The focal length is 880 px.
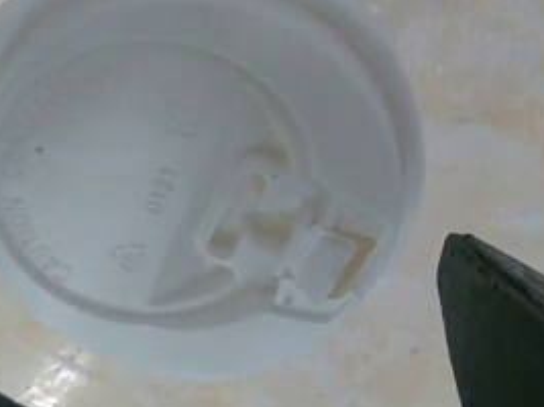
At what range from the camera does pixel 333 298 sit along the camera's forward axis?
168mm

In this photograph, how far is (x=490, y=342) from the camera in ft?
0.43

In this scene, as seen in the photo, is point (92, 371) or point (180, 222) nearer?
point (180, 222)

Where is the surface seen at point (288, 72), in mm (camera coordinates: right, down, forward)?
(2, -22, 147)

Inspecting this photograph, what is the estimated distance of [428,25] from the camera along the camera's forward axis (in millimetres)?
268

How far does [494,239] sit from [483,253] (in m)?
0.17

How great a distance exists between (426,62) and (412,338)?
107mm

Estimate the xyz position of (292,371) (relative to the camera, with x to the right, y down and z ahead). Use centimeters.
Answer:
(0.7, 6.2, 33.3)

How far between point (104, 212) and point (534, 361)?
80 mm

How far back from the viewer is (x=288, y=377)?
0.34 meters

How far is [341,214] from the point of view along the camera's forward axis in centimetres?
16.0

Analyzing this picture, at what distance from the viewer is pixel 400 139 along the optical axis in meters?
0.16

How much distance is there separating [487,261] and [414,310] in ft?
0.63

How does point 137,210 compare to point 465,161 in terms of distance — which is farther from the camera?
point 465,161

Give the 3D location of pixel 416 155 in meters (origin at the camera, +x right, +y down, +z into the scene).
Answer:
(0.026, -0.009, 0.165)

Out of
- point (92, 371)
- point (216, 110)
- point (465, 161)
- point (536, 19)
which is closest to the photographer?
point (216, 110)

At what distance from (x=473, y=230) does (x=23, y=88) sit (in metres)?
0.20

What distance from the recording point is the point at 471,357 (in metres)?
0.14

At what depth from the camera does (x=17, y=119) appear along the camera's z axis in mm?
149

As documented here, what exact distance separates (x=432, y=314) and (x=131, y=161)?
0.632 feet

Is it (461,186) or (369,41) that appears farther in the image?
(461,186)

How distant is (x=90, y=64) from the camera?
0.14 m

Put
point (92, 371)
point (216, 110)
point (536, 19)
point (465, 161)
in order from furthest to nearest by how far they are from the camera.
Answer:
point (92, 371) → point (465, 161) → point (536, 19) → point (216, 110)
